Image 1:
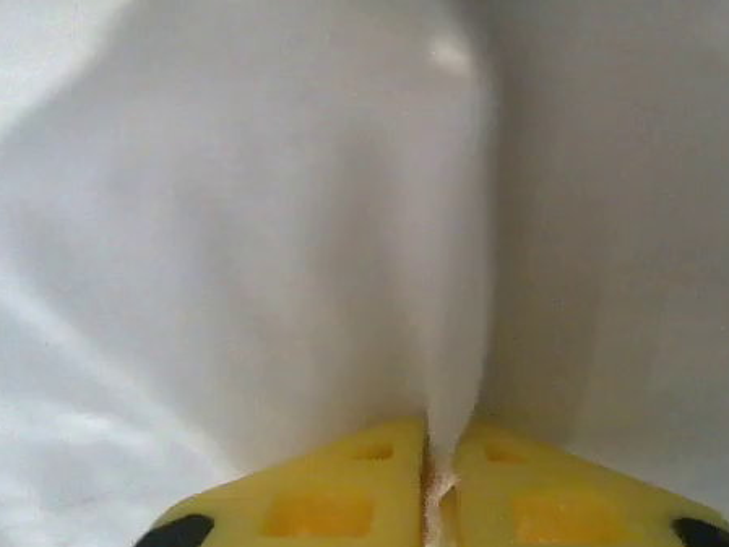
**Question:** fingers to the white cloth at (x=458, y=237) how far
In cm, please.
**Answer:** 3.5

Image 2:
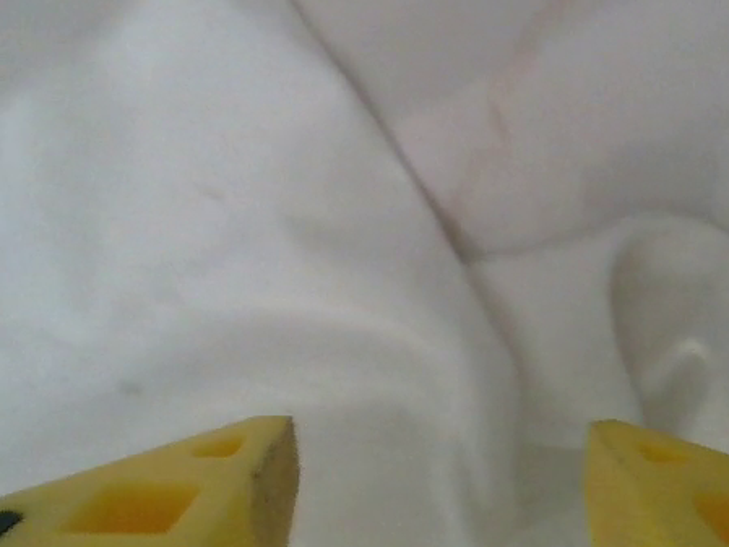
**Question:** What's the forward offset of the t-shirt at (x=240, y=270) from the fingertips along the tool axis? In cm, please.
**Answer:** 7.6

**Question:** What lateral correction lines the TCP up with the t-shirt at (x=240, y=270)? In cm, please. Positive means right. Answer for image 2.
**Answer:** -5.3

